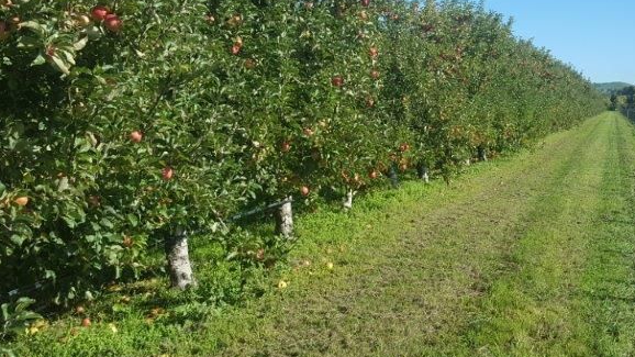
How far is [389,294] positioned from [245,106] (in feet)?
9.84

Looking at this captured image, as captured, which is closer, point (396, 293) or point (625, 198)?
point (396, 293)

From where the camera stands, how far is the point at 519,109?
84.5 feet

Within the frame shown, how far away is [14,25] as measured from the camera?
4.08 metres

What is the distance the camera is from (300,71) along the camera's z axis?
30.2ft

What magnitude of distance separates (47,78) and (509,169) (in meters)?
18.7

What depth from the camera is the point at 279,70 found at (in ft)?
27.8

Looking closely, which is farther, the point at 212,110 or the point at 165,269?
the point at 165,269

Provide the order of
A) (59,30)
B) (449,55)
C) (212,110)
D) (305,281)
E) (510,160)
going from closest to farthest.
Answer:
(59,30), (212,110), (305,281), (449,55), (510,160)

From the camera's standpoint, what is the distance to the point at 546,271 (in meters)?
8.38

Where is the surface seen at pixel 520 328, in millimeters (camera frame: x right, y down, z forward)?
(2166, 1607, 6341)

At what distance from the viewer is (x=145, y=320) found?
23.3 feet

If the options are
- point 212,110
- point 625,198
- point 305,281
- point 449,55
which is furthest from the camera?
point 449,55

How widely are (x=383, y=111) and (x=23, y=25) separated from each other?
35.0 ft

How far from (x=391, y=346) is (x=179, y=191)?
2644mm

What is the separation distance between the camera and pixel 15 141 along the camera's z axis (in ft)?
13.5

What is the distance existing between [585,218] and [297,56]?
7129 millimetres

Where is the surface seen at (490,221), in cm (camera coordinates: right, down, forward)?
(355, 88, 1214)

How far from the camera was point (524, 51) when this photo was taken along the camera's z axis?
37926mm

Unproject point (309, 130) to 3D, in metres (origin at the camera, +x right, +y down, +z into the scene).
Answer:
(-0.10, -0.70, 8.83)

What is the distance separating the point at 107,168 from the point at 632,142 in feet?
126

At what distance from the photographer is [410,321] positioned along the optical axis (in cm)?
685
